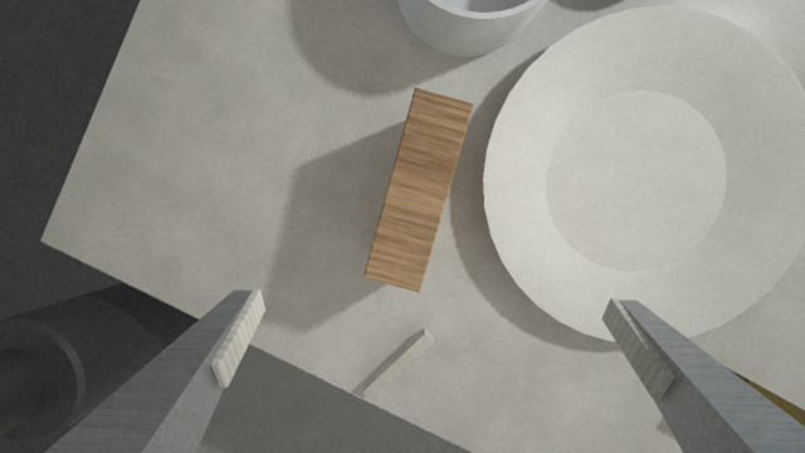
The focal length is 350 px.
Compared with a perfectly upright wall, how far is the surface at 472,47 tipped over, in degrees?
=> 4°.
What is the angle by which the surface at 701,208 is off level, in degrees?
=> 0°.
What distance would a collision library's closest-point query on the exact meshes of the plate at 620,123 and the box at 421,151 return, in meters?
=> 0.021 m.
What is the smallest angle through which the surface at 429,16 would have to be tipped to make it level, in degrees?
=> 88°.
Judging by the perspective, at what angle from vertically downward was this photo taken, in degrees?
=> 5°.
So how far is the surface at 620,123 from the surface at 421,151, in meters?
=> 0.153 m.
